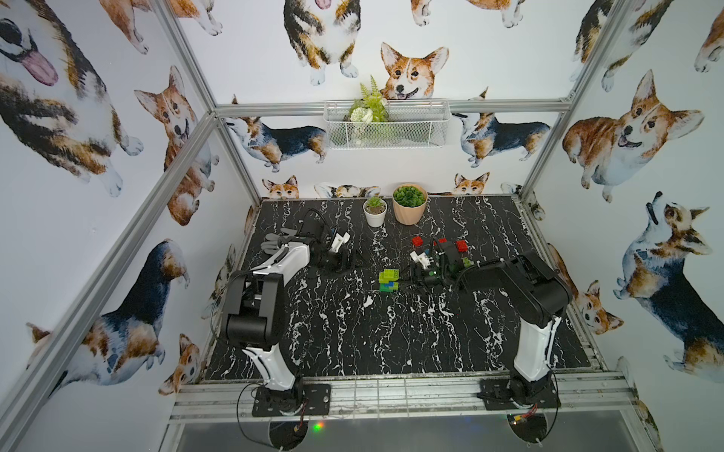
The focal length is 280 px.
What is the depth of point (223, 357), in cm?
82.9
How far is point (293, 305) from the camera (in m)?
0.929
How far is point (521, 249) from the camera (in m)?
1.070
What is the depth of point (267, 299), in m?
0.491
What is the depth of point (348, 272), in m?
0.933
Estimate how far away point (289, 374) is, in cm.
63.4
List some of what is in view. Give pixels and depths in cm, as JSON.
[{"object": "grey work glove", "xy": [270, 245], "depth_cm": 107.9}, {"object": "small white plant pot", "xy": [375, 209], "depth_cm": 109.9}, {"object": "large beige plant pot", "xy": [409, 200], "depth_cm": 107.1}]
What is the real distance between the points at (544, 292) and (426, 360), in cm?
42.8
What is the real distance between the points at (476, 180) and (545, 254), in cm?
40.7
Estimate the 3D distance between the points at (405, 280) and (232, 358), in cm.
55.9
